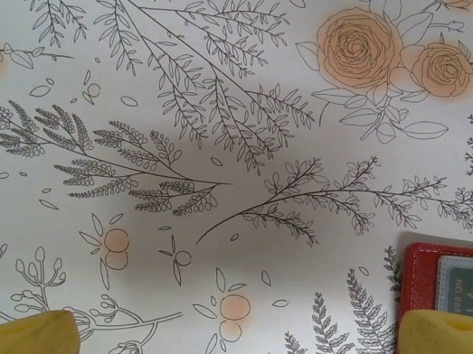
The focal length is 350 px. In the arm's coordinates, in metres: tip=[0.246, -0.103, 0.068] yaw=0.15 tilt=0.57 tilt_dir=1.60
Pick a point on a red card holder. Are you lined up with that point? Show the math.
Red card holder: at (421, 256)
Going straight down, the gripper lands at: (241, 291)
Error right in the image ≈ 0.077 m
Error up in the image ≈ 0.014 m
Image right, in the arm's axes = (cos(yaw), sin(yaw)) = (cos(0.15), sin(0.15)) = (0.989, 0.149)
Image up, in the arm's axes = (-sin(yaw), cos(yaw)) = (-0.149, 0.989)
Move = error right * image right + error up * image up = 0.077 * (0.989, 0.149) + 0.014 * (-0.149, 0.989) = (0.074, 0.025) m
Goal = tip + move = (0.246, -0.103) + (0.074, 0.025) = (0.320, -0.078) m
Distance to move = sqrt(0.074^2 + 0.025^2) = 0.078 m
Lined up (within 0.02 m)? 0.078 >= 0.02, so no
